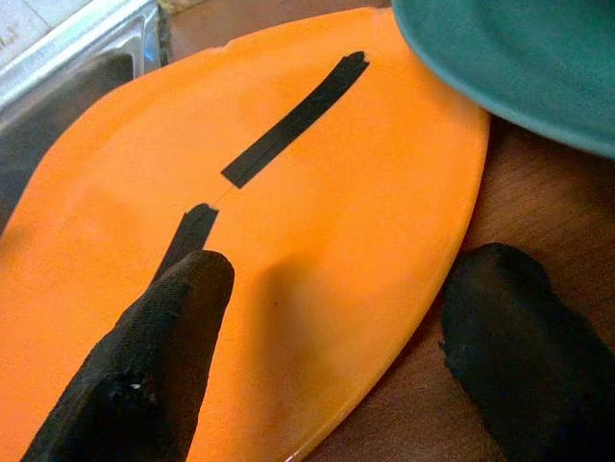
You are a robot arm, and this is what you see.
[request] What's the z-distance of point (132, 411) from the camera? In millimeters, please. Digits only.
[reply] 58
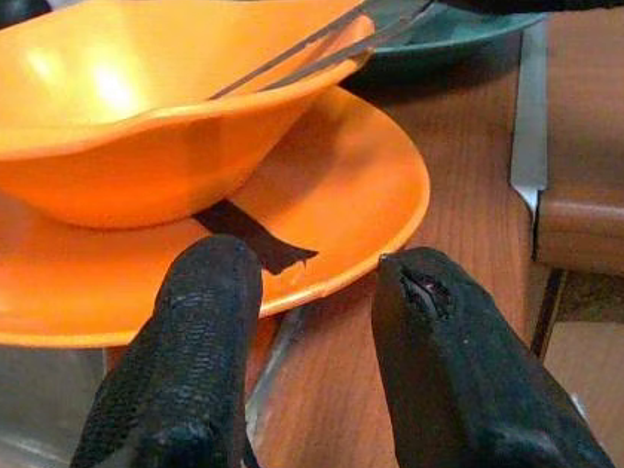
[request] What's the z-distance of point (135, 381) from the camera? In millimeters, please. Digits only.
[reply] 63
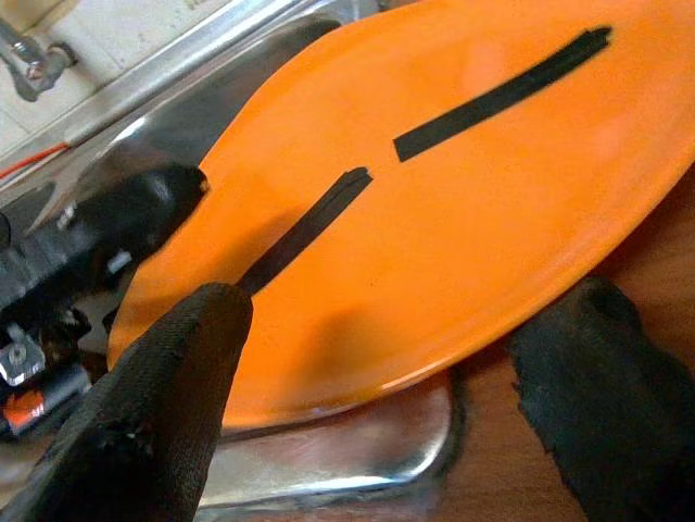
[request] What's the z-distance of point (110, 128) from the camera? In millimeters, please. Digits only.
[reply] 521
